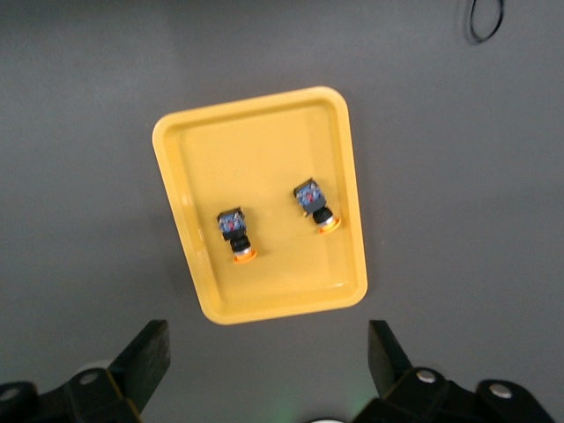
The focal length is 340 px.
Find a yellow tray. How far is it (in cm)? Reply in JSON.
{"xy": [227, 156], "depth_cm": 49.5}
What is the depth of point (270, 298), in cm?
56.6
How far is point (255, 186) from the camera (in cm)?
51.0
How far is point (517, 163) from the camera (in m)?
0.496
